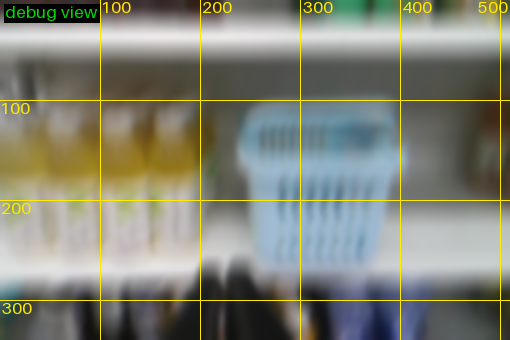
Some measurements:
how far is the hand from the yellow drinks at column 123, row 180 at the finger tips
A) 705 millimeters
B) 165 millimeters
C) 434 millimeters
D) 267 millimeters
C) 434 millimeters
